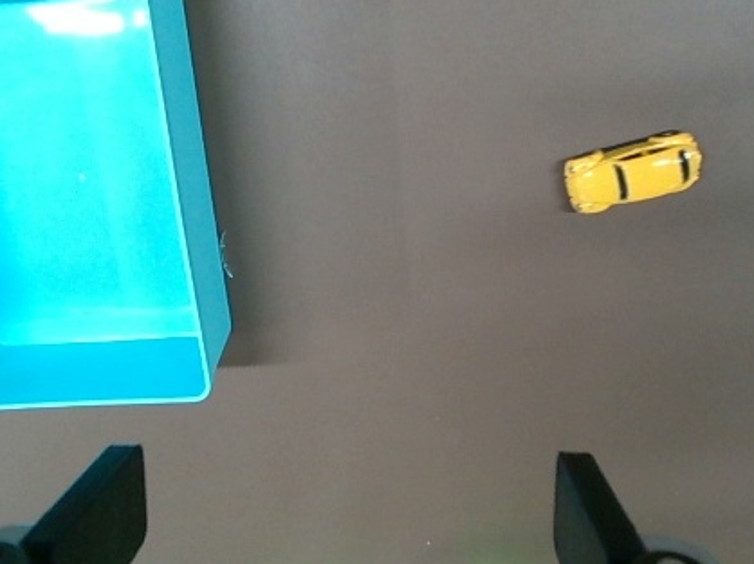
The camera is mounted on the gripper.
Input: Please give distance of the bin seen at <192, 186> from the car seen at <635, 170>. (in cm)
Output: 34.3 centimetres
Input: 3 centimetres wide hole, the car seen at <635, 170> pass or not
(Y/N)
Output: N
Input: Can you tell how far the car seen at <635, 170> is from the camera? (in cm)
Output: 54.0 centimetres
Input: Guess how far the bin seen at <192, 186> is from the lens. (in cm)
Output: 54.0 centimetres
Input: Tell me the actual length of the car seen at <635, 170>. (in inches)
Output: 4.3 inches
